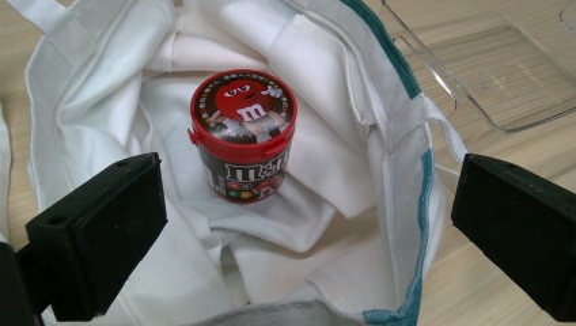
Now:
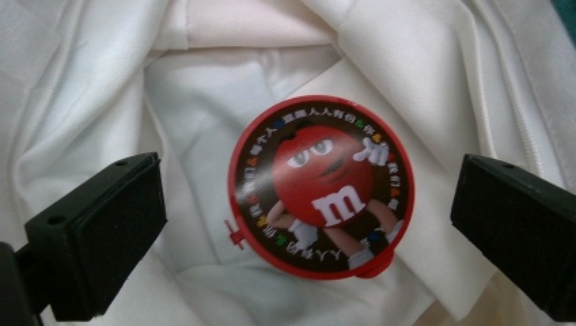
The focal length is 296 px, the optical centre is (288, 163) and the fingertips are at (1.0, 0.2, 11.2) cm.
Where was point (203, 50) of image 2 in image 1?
[182, 75]
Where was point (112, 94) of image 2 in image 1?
[120, 82]
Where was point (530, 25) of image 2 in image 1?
[367, 43]
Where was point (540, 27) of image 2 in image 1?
[370, 43]
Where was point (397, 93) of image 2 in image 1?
[306, 90]
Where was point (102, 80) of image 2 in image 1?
[117, 73]
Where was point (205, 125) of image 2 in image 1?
[180, 120]
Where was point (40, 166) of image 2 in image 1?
[73, 115]
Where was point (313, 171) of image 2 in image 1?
[238, 97]
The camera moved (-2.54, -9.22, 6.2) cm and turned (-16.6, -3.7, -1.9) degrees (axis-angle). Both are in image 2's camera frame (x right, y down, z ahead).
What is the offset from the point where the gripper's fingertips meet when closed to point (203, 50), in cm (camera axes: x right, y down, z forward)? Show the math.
Match in image 1: (182, 75)
Lens distortion: small
Corrected for the turn = (182, 75) rotated by (16.6, 3.7, 1.9) degrees = (194, -31)
Parallax in y = -31 - 50 = -81 px
Pixels from centre = -31 - 163 = -194 px
Depth = (focal length × move down - pixels from centre × move ahead) / parallax = (296 × (-9.22) - (-194) × 6.2) / (-81) = (-2729.12 - (-1202.8)) / (-81) = -1526.32 / (-81) = 18.8 cm
Right of the camera = (x - centre x) × depth / focal length = (203 - 288) × 18.8 / 296 = -5.4 cm
Down from the camera = (y - centre y) × depth / focal length = (50 - 163) × 18.8 / 296 = -7.2 cm
From the fingertips = (right, down, depth) - fingertips = (-5.4, -7.2, 18.8) - (1.0, 0.2, 11.2) = (-6.4, -7.4, 7.6) cm
Is that point where the fingertips would close? no
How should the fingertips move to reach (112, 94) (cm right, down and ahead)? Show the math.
Match in image 1: (120, 82)
Lens distortion: small
Corrected for the turn = (120, 82) rotated by (16.6, 3.7, 1.9) degrees = (128, -22)
Parallax in y = -22 - 94 = -116 px
Pixels from centre = -22 - 163 = -185 px
Depth = (focal length × move down - pixels from centre × move ahead) / parallax = (296 × (-9.22) - (-185) × 6.2) / (-116) = (-2729.12 - (-1147)) / (-116) = -1582.12 / (-116) = 13.6 cm
Right of the camera = (x - centre x) × depth / focal length = (112 - 288) × 13.6 / 296 = -8.1 cm
Down from the camera = (y - centre y) × depth / focal length = (94 - 163) × 13.6 / 296 = -3.2 cm
From the fingertips = (right, down, depth) - fingertips = (-8.1, -3.2, 13.6) - (1.0, 0.2, 11.2) = (-9.1, -3.4, 2.4) cm
Is that point where the fingertips would close? no
